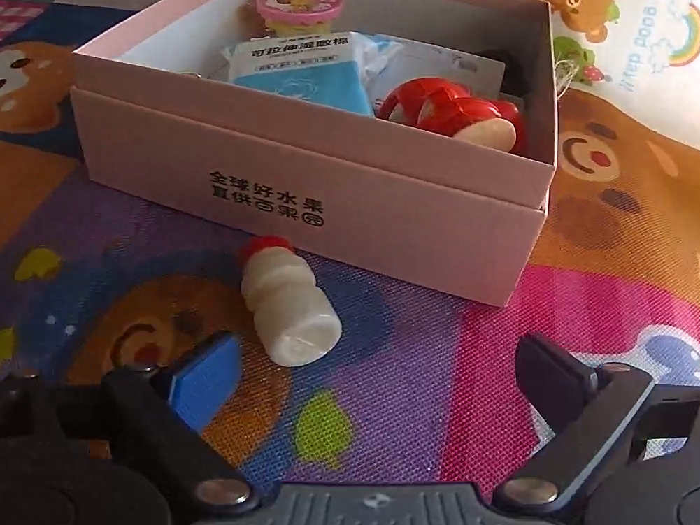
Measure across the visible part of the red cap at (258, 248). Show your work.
Actual span ≈ 1.9 cm
Opposite edges: (239, 253), (287, 241)
Span in the image = √((287 - 239)² + (253 - 241)²) = 49 px
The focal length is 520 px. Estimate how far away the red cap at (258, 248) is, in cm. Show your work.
Distance from the camera = focal length × actual span / span in the image = 520 × 1.9 / 49 = 20.2 cm
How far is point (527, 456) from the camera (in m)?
0.15
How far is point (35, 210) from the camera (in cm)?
21.2
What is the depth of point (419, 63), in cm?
28.0
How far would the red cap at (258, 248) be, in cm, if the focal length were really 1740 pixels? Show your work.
Distance from the camera = focal length × actual span / span in the image = 1740 × 1.9 / 49 = 67.5 cm
